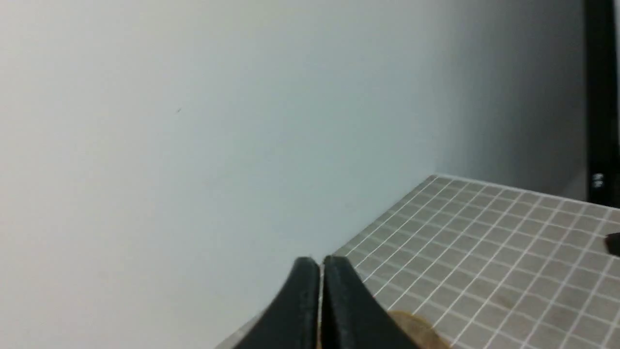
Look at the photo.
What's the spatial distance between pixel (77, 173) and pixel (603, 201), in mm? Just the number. 1005
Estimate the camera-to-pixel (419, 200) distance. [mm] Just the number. 1047
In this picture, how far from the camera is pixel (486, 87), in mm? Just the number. 1208
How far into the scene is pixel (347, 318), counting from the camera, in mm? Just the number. 84
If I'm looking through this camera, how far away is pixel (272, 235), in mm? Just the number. 798
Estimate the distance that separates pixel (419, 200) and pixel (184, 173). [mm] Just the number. 594
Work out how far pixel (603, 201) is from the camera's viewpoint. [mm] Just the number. 945
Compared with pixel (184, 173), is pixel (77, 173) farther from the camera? no
